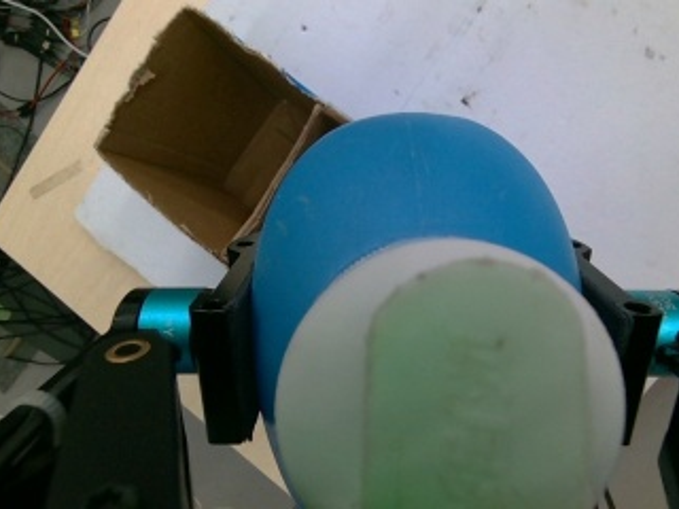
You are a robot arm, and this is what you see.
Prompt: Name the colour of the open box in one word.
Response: Brown

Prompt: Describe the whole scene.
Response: A black gripper with teal parts holds a rounded blue object with a white top that has a pale green patch. Behind it, an open cardboard box sits on a light wooden table partly covered by a white sheet. Tangled cables are visible beyond the table's edge on the left.

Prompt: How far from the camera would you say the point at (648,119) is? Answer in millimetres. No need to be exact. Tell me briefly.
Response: The z-distance from the camera to the point at (648,119) is 346 mm.

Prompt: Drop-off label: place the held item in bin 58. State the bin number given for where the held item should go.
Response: Bin 58

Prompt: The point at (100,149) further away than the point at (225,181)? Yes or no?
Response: No

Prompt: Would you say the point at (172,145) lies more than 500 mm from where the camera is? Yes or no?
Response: No

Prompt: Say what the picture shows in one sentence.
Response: A gripper holds a blue object with a white top near an open cardboard box on a table.

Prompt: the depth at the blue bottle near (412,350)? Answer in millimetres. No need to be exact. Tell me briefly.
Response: Relative to the camera, the blue bottle near (412,350) sits at a depth of 59 mm.

